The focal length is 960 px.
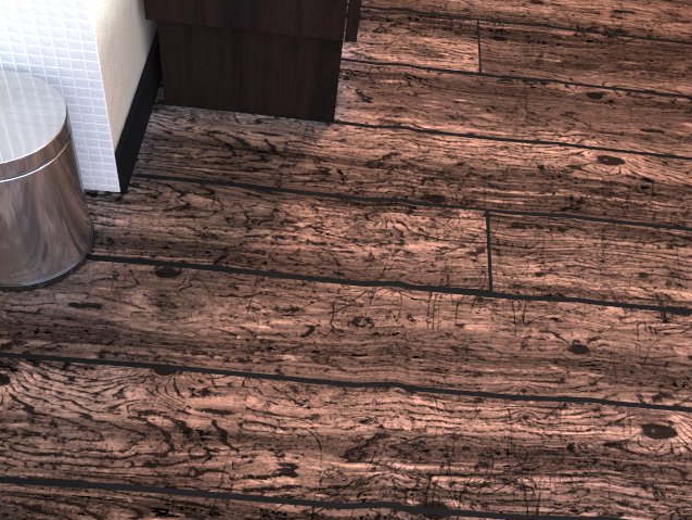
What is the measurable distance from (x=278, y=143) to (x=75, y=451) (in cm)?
70

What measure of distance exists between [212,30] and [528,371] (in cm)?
81

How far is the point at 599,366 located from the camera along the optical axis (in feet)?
4.98

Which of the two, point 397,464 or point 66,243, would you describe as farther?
point 66,243

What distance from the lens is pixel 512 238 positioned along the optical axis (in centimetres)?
169

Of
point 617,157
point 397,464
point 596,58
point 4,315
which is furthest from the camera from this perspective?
point 596,58

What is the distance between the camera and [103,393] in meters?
1.42

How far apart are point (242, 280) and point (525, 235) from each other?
509mm

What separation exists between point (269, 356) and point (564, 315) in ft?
1.62

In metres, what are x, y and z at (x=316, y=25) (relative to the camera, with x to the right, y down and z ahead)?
(-0.05, -0.40, 1.66)

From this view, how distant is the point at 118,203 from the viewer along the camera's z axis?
65.8 inches

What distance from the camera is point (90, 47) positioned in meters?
1.43

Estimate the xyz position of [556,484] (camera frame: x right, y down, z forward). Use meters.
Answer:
(0.31, 0.33, 1.38)

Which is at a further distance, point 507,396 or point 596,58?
point 596,58

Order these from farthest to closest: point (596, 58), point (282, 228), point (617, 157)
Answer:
1. point (596, 58)
2. point (617, 157)
3. point (282, 228)

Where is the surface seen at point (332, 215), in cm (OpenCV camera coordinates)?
(-2, -8, 169)

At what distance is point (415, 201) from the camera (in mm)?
1732

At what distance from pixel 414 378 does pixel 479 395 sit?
103 mm

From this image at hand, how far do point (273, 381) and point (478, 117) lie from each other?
75 cm

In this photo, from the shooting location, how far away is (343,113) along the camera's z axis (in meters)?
1.88

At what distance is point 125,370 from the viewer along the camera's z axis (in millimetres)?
1448

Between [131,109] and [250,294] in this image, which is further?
[131,109]

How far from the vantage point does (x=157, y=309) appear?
1.53m
